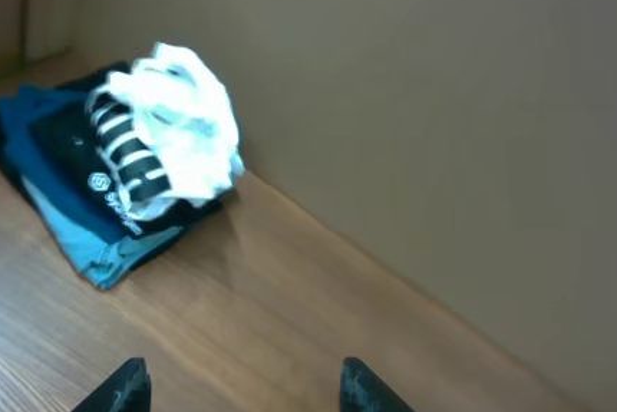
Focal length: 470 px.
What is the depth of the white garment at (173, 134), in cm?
58.6
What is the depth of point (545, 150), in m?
0.61
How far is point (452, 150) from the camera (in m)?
0.67
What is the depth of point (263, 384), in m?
0.60
